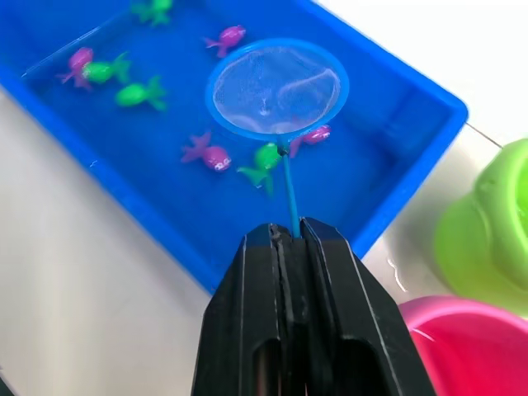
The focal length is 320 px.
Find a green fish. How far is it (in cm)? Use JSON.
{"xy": [134, 94], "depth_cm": 25.2}
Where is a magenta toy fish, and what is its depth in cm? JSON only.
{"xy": [215, 157], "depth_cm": 23.7}
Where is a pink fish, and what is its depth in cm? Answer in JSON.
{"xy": [316, 138], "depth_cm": 24.7}
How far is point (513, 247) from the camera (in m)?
0.16
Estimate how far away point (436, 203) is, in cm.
24.4
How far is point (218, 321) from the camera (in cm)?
6.0
